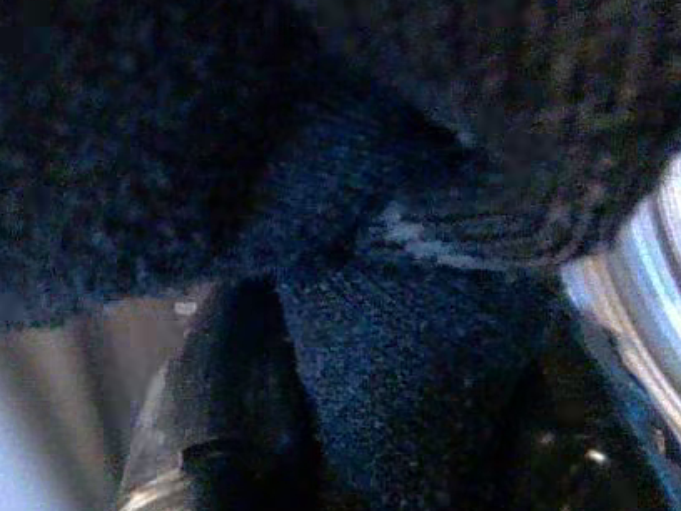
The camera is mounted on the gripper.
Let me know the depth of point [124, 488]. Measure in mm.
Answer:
60
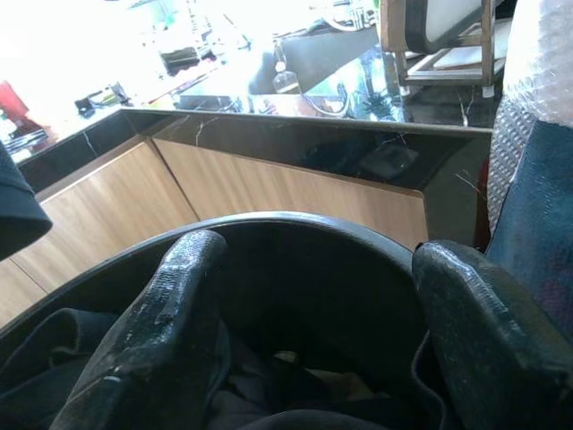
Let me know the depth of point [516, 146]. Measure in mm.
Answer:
281
